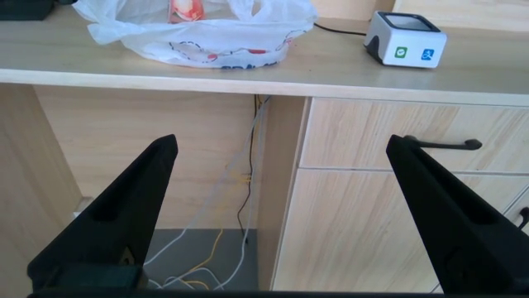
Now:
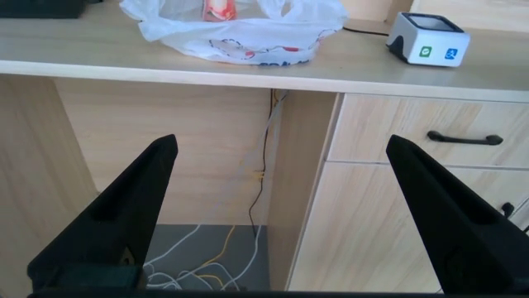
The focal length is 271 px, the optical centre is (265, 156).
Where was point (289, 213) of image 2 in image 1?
[271, 219]
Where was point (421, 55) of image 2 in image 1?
[396, 55]
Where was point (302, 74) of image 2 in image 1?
[268, 77]
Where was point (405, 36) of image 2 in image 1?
[380, 36]
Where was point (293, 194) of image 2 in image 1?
[274, 200]
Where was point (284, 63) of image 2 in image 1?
[249, 66]
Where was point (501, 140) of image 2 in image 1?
[480, 144]
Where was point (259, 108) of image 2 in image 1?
[244, 111]
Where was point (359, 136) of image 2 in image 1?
[331, 142]
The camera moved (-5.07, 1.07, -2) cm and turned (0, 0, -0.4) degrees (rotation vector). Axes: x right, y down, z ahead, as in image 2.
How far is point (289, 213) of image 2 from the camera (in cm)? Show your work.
In image 1: (271, 219)
Lens distortion: small
With the camera's turn undone = (271, 219) rotated by (0, 0, 0.4) degrees = (271, 219)
Disparity in x = 271 - 289 = -18 px
Pixels from centre = 271 - 265 = 6 px
Depth = (focal length * move right - pixels from centre * move ahead) / disparity = (271 * (-5.07) - 6 * (-2)) / (-18) = (-1373.97 - (-12)) / (-18) = -1361.97 / (-18) = 75.7 cm
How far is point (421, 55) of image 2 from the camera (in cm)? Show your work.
In image 1: (396, 55)
Lens distortion: small
With the camera's turn undone = (396, 55) rotated by (0, 0, 0.4) degrees = (397, 56)
Disparity in x = 397 - 421 = -24 px
Pixels from centre = 397 - 265 = 132 px
Depth = (focal length * move right - pixels from centre * move ahead) / disparity = (271 * (-5.07) - 132 * (-2)) / (-24) = (-1373.97 - (-264)) / (-24) = -1109.97 / (-24) = 46.2 cm
